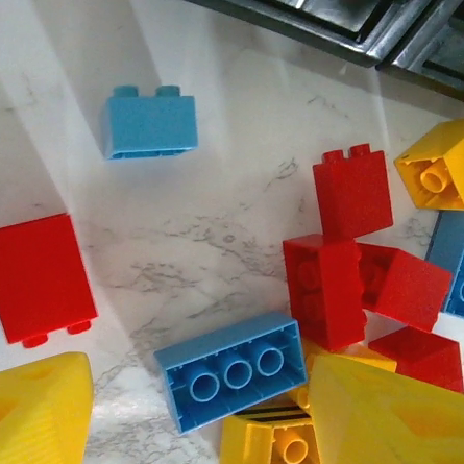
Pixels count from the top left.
### If the camera image were flipped horizontally, on which side of the blue brick at (x=230, y=369) would the yellow brick at (x=462, y=159) appear, left or right?
left

### If a printer prints this photo starting from its bottom edge, which of the blue brick at (x=230, y=369) or the yellow brick at (x=462, y=159) gets printed first?
the blue brick

### Would the yellow brick at (x=462, y=159) survive a crop that discards everything to the left of the gripper?
yes

### Viewing this photo on a small screen that starts at the top and scrolls down, which of the yellow brick at (x=462, y=159) or the blue brick at (x=230, y=369) comes into view last?
the blue brick

